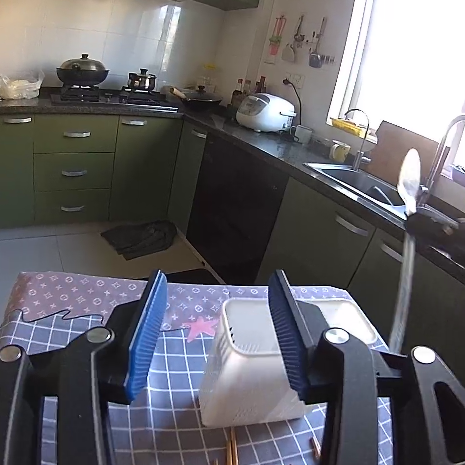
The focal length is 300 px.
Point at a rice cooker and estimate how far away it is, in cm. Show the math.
Pixel: (263, 113)
Edges: (240, 104), (292, 122)
Apparent size = √((292 - 240)² + (122 - 104)²) = 55 px
Physical size ≈ 30.9 cm
Depth = focal length · physical size / apparent size = 300 · 30.9 / 55 = 168.5 cm
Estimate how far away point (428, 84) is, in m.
1.12
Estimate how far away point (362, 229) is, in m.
0.86
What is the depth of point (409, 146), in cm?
116.4
